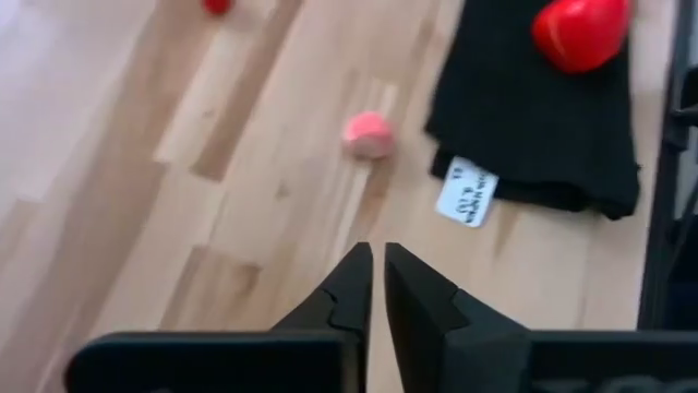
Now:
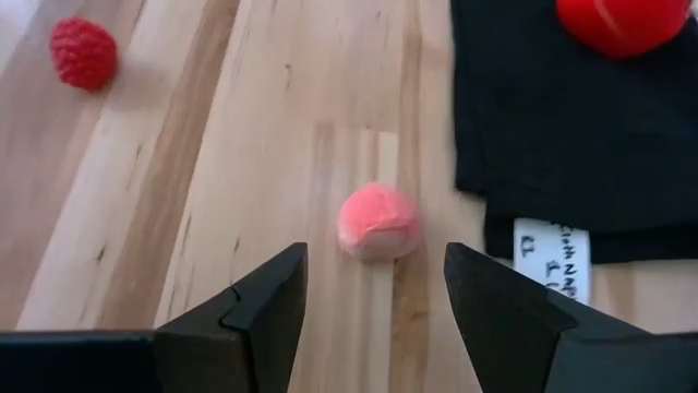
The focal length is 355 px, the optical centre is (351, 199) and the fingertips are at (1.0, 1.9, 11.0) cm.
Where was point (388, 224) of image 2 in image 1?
[373, 133]
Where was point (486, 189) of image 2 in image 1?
[441, 133]
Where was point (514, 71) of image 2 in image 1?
[488, 65]
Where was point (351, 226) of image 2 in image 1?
[352, 132]
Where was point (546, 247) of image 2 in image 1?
[468, 178]
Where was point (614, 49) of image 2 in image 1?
[562, 65]
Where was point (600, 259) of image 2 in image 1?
[500, 194]
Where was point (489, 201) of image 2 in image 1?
[442, 143]
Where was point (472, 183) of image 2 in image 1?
[434, 128]
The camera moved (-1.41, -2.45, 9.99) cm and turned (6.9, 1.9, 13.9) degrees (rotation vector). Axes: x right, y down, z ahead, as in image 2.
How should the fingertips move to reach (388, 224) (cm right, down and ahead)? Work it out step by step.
In image 1: (373, 133)
Lens distortion: small
Without the rotation = (373, 133) rotated by (-6.9, -1.9, -13.9) degrees = (350, 174)
Shift in y = 174 - 224 = -50 px
Pixels from centre = 174 - 199 = -25 px
Depth = (focal length × move down - pixels from centre × move ahead) / shift = (355 × (-2.45) - (-25) × 9.99) / (-50) = (-869.75 - (-249.75)) / (-50) = -620 / (-50) = 12.4 cm
Right of the camera = (x - centre x) × depth / focal length = (388 - 351) × 12.4 / 355 = 1.3 cm
Down from the camera = (y - centre y) × depth / focal length = (224 - 199) × 12.4 / 355 = 0.9 cm
Offset = (right, down, depth) - fingertips = (1.3, 0.9, 12.4) - (1.0, 1.9, 11.0) = (0.3, -1.0, 1.4) cm
Between the fingers? no
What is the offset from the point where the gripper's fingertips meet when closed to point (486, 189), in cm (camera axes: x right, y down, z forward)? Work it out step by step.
In image 1: (441, 133)
Lens distortion: small
Without the rotation = (441, 133) rotated by (-6.9, -1.9, -13.9) degrees = (414, 159)
Shift in x = 414 - 486 = -72 px
Pixels from centre = 414 - 351 = 63 px
Depth = (focal length × move right - pixels from centre × move ahead) / shift = (355 × (-1.41) - 63 × 9.99) / (-72) = (-500.55 - 629.37) / (-72) = -1129.92 / (-72) = 15.7 cm
Right of the camera = (x - centre x) × depth / focal length = (486 - 351) × 15.7 / 355 = 6.0 cm
Down from the camera = (y - centre y) × depth / focal length = (189 - 199) × 15.7 / 355 = -0.4 cm
Offset = (right, down, depth) - fingertips = (6.0, -0.4, 15.7) - (1.0, 1.9, 11.0) = (5.0, -2.3, 4.7) cm
Between the fingers? no
